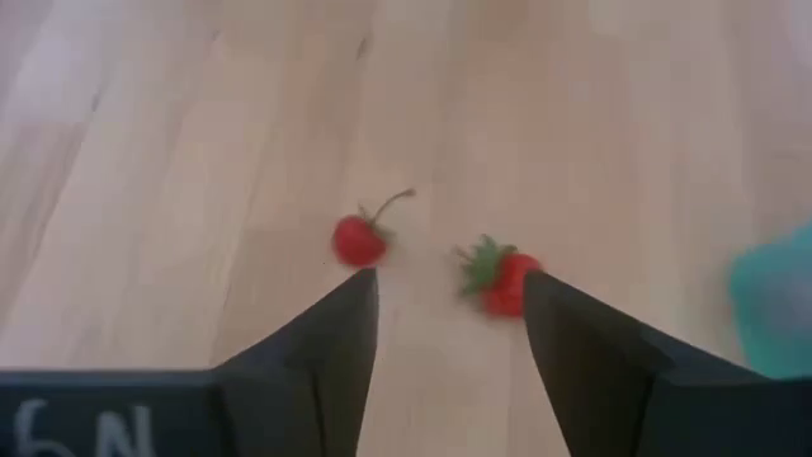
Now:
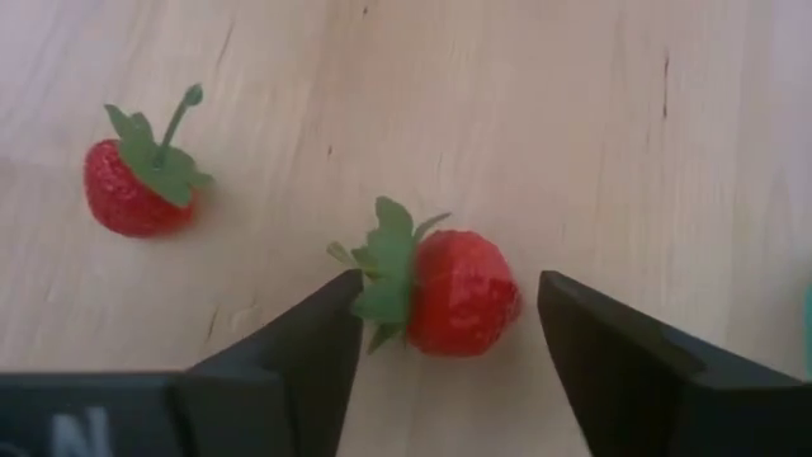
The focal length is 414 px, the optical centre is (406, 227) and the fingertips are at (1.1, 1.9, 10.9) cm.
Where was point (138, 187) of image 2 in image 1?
[369, 237]
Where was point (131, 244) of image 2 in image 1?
[353, 269]
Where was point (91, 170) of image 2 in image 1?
[343, 230]
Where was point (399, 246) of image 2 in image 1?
[491, 254]
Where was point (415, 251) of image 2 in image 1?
[499, 258]
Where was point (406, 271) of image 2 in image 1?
[494, 266]
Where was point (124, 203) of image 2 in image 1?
[360, 246]
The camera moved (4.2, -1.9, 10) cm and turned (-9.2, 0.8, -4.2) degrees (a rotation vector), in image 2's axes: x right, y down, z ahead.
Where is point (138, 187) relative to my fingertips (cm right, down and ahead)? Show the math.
In image 1: (369, 237)
Lens distortion: small
With the camera's turn undone = (369, 237) rotated by (9.2, -0.8, 4.2) degrees = (365, 167)
Shift in x = 365 - 138 = 227 px
Pixels from centre = 365 - 406 = -41 px
Depth = (focal length · move right - pixels from centre · move ahead) / shift = (414 · 4.2 - (-41) · 10) / 227 = (1738.8 - (-410)) / 227 = 2148.8 / 227 = 9.5 cm
Right of the camera = (x - centre x) · depth / focal length = (138 - 406) · 9.5 / 414 = -6.1 cm
Down from the camera = (y - centre y) · depth / focal length = (187 - 227) · 9.5 / 414 = -0.9 cm
From the fingertips = (right, down, depth) - fingertips = (-6.1, -0.9, 9.5) - (1.1, 1.9, 10.9) = (-7.2, -2.8, -1.4) cm
Between the fingers? no
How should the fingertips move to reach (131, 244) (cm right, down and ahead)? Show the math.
In image 1: (353, 269)
Lens distortion: small
With the camera's turn undone = (353, 269) rotated by (9.2, -0.8, 4.2) degrees = (347, 198)
Shift in x = 347 - 131 = 216 px
Pixels from centre = 347 - 406 = -59 px
Depth = (focal length · move right - pixels from centre · move ahead) / shift = (414 · 4.2 - (-59) · 10) / 216 = (1738.8 - (-590)) / 216 = 2328.8 / 216 = 10.8 cm
Right of the camera = (x - centre x) · depth / focal length = (131 - 406) · 10.8 / 414 = -7.2 cm
Down from the camera = (y - centre y) · depth / focal length = (244 - 227) · 10.8 / 414 = 0.4 cm
From the fingertips = (right, down, depth) - fingertips = (-7.2, 0.4, 10.8) - (1.1, 1.9, 10.9) = (-8.3, -1.5, -0.1) cm
Between the fingers? no
